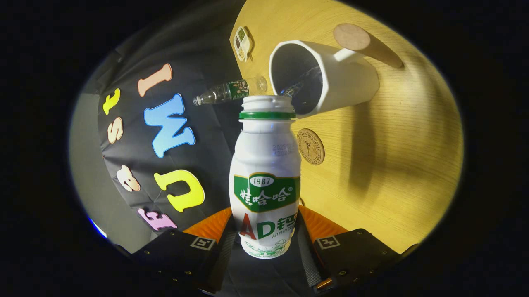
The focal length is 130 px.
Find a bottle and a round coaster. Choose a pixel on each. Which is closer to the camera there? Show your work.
Bottle: pixel (265, 169), depth ~ 8.0 cm
Round coaster: pixel (309, 141), depth ~ 28.9 cm
Comparison: 8.0 < 28.9
Closer: bottle
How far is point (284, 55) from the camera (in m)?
0.087
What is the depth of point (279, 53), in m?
0.084
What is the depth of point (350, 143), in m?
0.186
